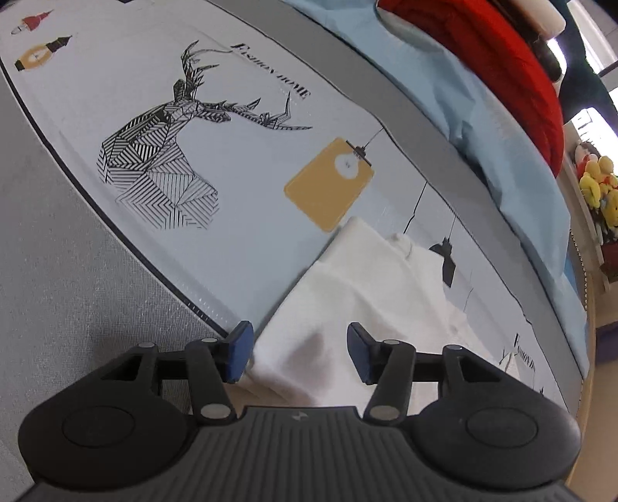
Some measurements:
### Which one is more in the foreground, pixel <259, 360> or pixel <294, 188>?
pixel <259, 360>

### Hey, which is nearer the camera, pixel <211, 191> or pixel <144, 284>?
pixel <144, 284>

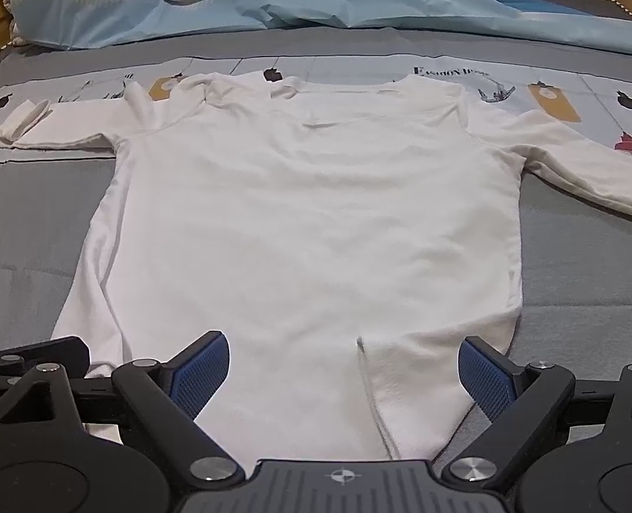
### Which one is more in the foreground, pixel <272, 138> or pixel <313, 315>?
pixel <313, 315>

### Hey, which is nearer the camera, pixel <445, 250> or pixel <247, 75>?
pixel <445, 250>

